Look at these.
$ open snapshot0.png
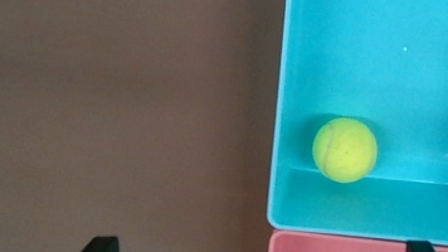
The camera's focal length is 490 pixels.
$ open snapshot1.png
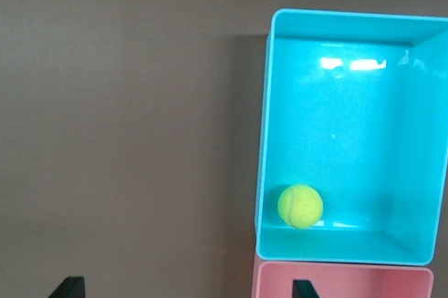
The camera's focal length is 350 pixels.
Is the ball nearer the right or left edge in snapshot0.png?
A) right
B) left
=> A)
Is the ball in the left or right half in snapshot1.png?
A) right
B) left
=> A)
